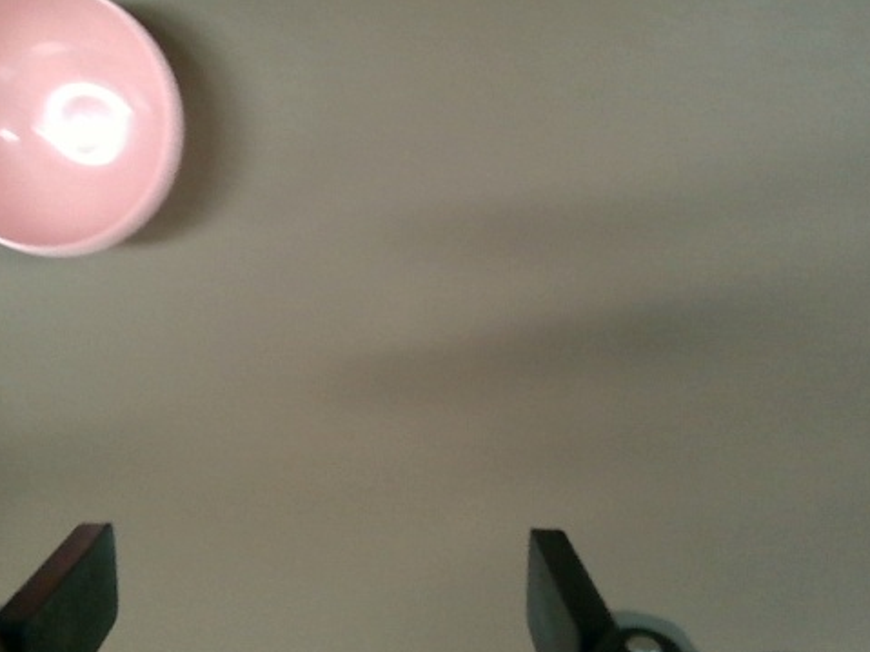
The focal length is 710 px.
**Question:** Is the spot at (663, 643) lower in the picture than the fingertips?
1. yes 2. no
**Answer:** 1.

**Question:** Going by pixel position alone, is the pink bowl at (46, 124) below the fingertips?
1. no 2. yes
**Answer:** 1.

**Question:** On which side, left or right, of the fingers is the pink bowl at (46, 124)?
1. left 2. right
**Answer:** 1.

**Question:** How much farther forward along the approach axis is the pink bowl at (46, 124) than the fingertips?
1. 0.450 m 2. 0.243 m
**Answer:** 2.

